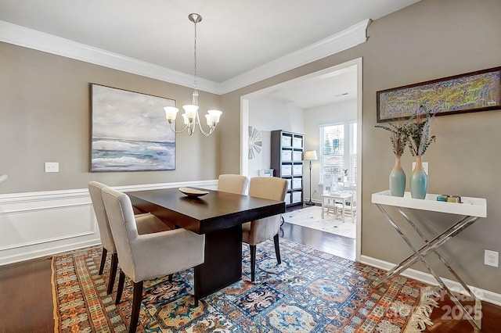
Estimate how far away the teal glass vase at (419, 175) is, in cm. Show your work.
Edges: (418, 155), (418, 199)
Physical size: about 36.2 cm
Apparent size = 199 - 155 = 44 px
Focal length: about 230 px
Depth = focal length * physical size / apparent size = 230 * 36.2 / 44 = 189.2 cm
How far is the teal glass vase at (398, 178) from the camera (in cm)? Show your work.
Edges: (397, 155), (397, 197)
Physical size: about 36.5 cm
Apparent size = 197 - 155 = 42 px
Depth = focal length * physical size / apparent size = 230 * 36.5 / 42 = 199.9 cm
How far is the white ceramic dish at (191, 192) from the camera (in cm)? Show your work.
Edges: (178, 189), (207, 194)
Physical size: about 32.4 cm
Apparent size = sqrt((207 - 178)^2 + (194 - 189)^2) = 29 px
Depth = focal length * physical size / apparent size = 230 * 32.4 / 29 = 257.0 cm
